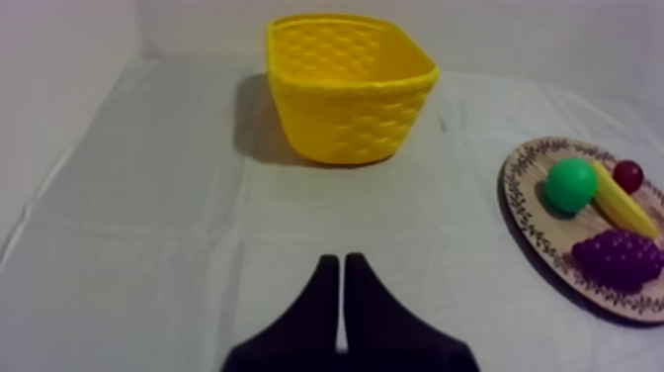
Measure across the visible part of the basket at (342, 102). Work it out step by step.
Physical size ≈ 17.2 cm
Edge pixels: (271, 89), (430, 89)
Size in pixels = 430 − 271 = 159 px
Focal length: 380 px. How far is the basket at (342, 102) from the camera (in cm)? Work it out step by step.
Distance from the camera = focal length × physical size ÷ size in pixels = 380 × 17.2 ÷ 159 = 41.1 cm
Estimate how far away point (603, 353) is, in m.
0.268
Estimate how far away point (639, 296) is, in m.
0.302
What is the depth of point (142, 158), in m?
0.447
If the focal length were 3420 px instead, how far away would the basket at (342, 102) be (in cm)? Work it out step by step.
Distance from the camera = focal length × physical size ÷ size in pixels = 3420 × 17.2 ÷ 159 = 370.0 cm
